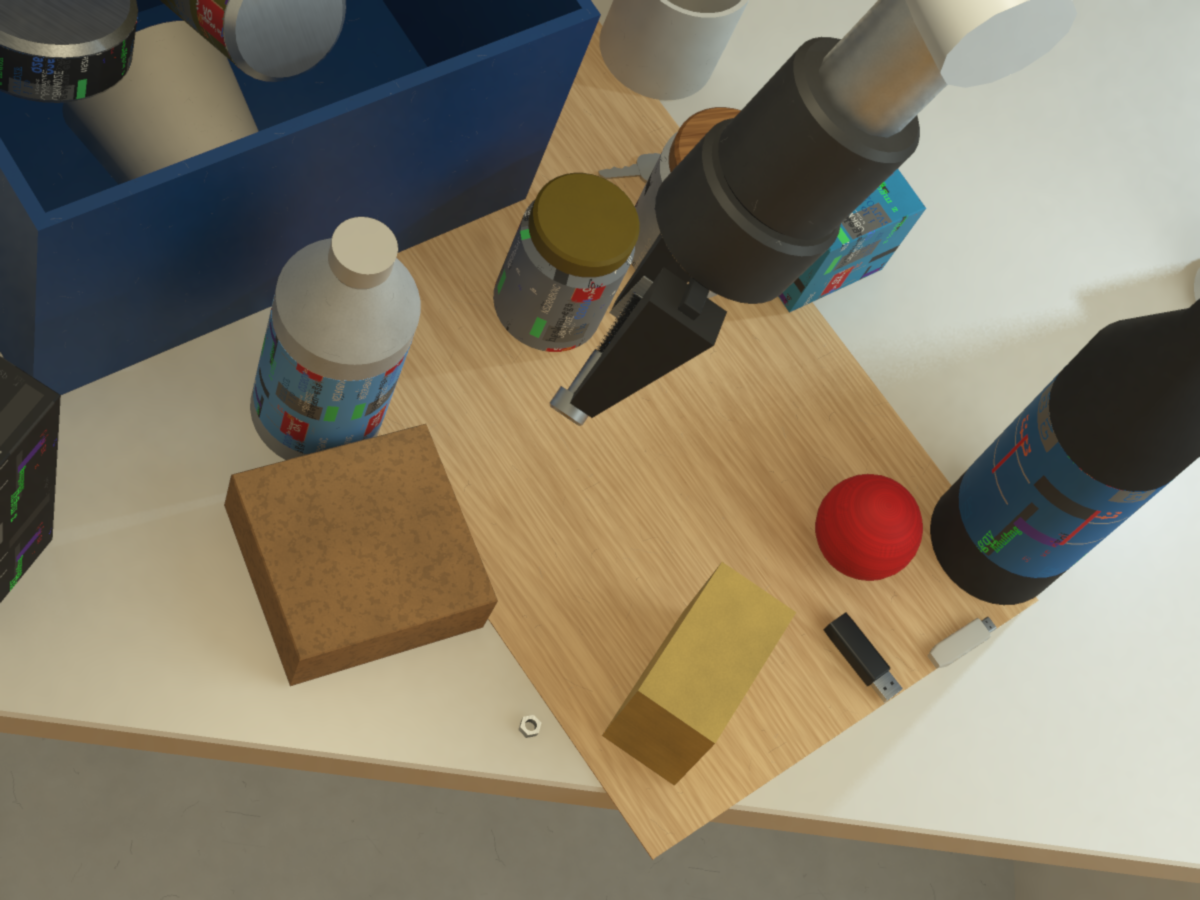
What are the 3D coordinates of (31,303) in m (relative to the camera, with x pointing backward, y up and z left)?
(-0.963, 0.067, 0.262)

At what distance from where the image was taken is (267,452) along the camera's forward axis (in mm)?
1072

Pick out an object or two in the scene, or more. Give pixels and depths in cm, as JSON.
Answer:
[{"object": "jar", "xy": [566, 262], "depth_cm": 105.7}, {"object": "USB stick", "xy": [862, 656], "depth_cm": 109.4}]

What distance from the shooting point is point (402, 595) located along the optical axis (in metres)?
1.01

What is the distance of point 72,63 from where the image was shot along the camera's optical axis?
986mm

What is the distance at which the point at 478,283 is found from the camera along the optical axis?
3.759ft

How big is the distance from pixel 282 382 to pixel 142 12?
0.917 feet

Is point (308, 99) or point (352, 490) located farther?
point (308, 99)

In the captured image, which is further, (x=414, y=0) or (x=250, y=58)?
(x=414, y=0)

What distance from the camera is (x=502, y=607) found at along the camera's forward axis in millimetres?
1066

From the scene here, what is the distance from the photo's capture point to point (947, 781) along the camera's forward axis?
3.569 feet

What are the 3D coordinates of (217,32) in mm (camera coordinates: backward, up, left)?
(-1001, 200, 183)

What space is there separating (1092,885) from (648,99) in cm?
74.7

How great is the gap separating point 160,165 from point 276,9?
4.06 inches

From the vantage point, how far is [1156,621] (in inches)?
45.78

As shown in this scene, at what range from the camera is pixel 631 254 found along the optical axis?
1.09m

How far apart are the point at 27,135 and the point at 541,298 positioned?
289 millimetres
